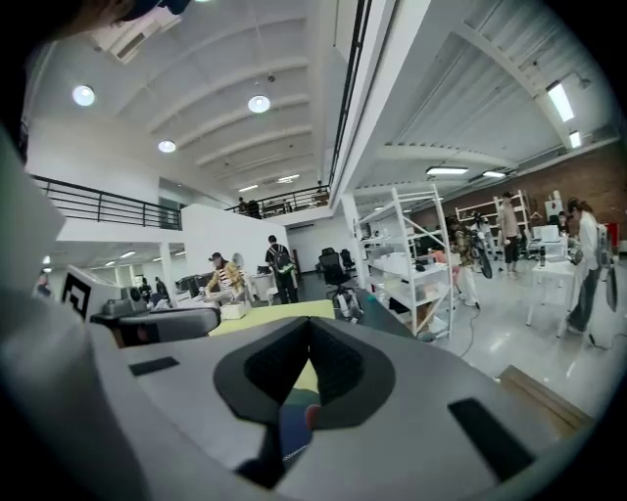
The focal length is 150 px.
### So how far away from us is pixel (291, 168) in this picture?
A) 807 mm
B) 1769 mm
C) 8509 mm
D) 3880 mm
C) 8509 mm

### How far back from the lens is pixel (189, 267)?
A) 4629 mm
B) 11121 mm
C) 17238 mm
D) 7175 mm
A) 4629 mm

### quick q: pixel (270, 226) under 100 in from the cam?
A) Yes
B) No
B) No

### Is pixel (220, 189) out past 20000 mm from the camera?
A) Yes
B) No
B) No

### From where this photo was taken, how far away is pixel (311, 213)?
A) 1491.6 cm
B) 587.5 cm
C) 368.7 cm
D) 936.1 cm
B) 587.5 cm

